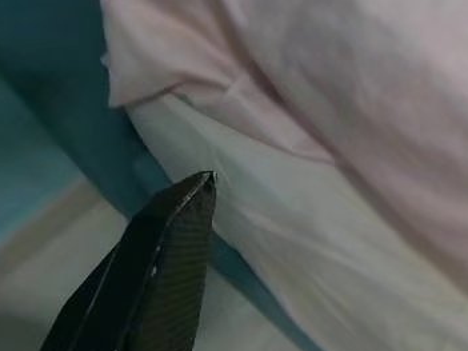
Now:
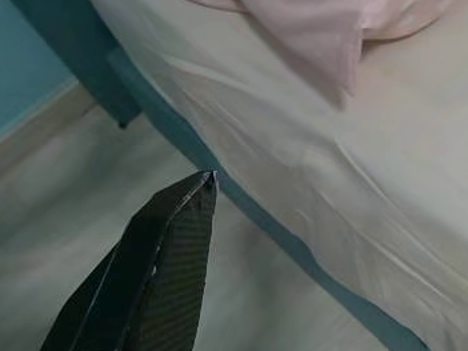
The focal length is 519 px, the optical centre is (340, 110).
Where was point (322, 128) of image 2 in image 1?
[462, 328]
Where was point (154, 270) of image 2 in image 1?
on the gripper
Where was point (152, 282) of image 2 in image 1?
on the gripper
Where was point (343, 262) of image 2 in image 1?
out of view
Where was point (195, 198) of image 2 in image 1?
on the gripper
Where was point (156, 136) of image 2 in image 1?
hidden
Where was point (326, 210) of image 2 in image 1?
out of view
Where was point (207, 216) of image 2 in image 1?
on the gripper
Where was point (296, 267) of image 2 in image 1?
out of view
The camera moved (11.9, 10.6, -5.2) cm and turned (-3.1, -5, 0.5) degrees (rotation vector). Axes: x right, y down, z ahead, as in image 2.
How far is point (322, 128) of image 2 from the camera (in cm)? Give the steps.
Match in image 1: (462, 328)
Lens distortion: small
Corrected for the turn = (462, 328) rotated by (3.1, 5, -0.5) degrees = (510, 299)
Shift in x = 510 - 322 = 188 px
Pixels from centre = 510 - 340 = 170 px
Depth = (focal length · move right - pixels from centre · move ahead) / shift = (519 · 11.9 - 170 · (-5.2)) / 188 = (6176.1 - (-884)) / 188 = 7060.1 / 188 = 37.6 cm
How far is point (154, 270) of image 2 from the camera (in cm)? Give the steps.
Match in image 1: it moves with the camera, so can't triangulate
Depth ≈ 7.5 cm
